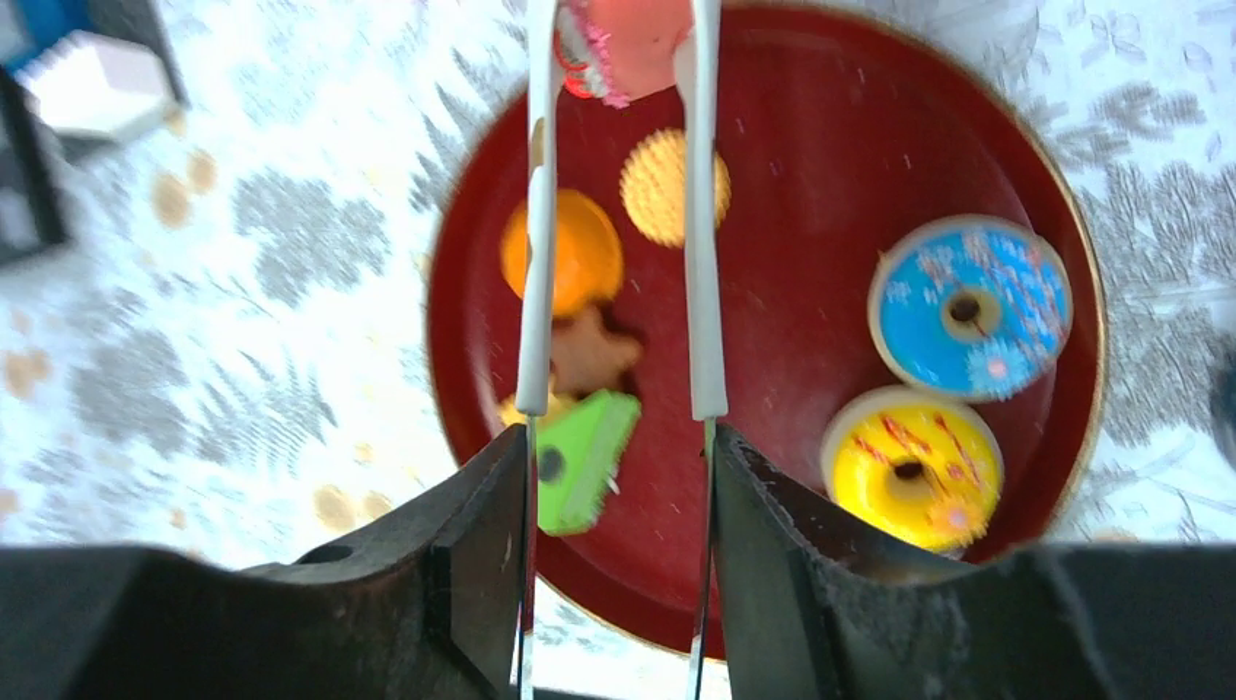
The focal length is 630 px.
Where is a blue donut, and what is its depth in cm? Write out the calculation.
Position in the image: (967, 255)
Endpoints: (949, 394), (992, 219)
Size in the image = sqrt((992 - 949)**2 + (394 - 219)**2) = 180 px
Physical size ~ 6.6 cm
Distance = focal length * physical size / size in the image = 630 * 6.6 / 180 = 23.1 cm
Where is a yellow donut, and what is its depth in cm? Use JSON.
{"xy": [911, 465], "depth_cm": 26.5}
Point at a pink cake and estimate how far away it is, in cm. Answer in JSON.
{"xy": [620, 35], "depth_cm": 14.8}
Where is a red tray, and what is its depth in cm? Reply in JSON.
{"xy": [869, 146], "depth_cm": 25.9}
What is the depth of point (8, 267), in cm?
51.7
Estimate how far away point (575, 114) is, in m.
0.301
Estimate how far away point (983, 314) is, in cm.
23.0
